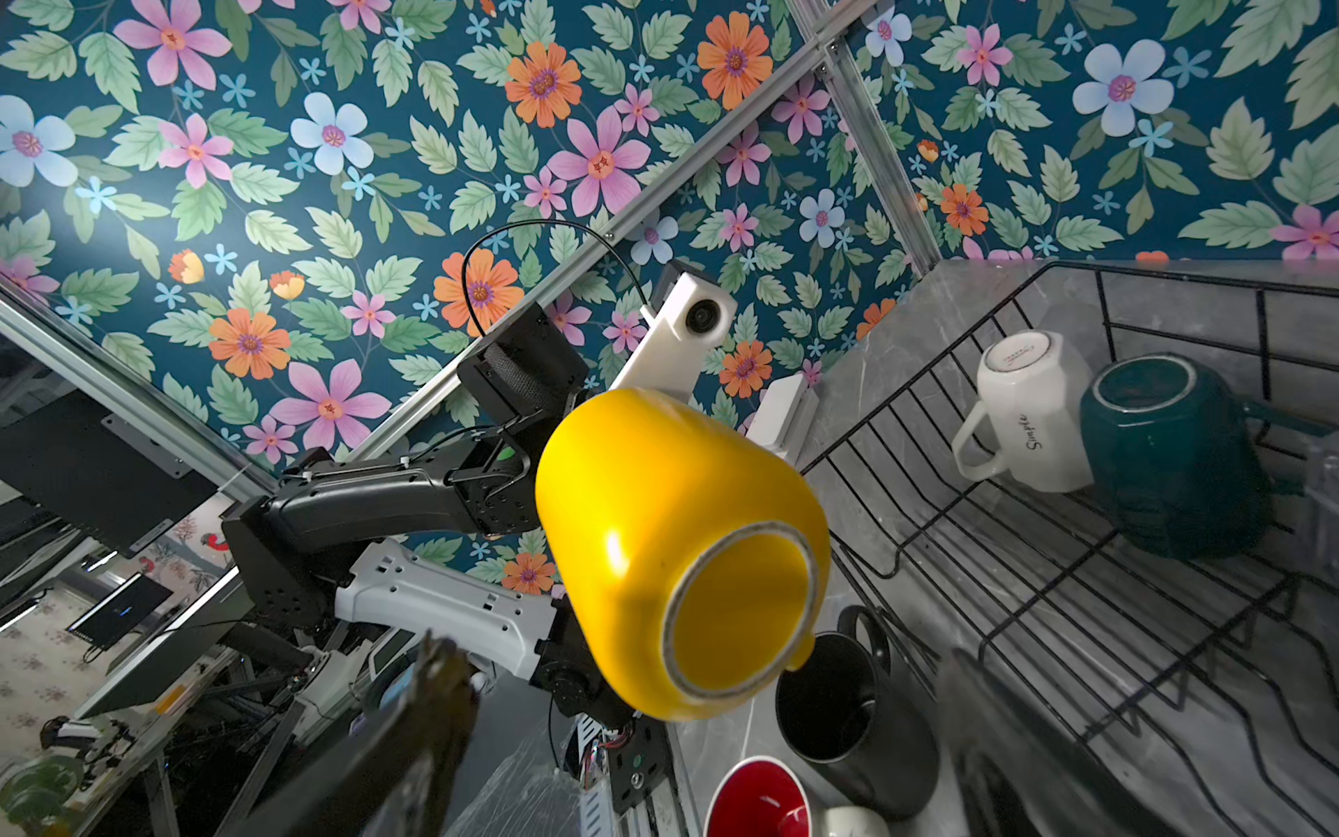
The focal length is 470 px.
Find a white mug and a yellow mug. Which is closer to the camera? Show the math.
White mug: pixel (1034, 376), depth ~ 34.8 cm
Yellow mug: pixel (685, 524), depth ~ 12.1 cm
Compare the depths: 12.1 < 34.8
Answer: yellow mug
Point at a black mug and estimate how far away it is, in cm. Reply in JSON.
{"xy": [848, 722], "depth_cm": 38.8}
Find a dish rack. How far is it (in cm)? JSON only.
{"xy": [1174, 660], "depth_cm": 29.6}
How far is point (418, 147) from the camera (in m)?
0.629
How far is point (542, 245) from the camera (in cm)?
70.1
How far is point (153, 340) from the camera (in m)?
0.599
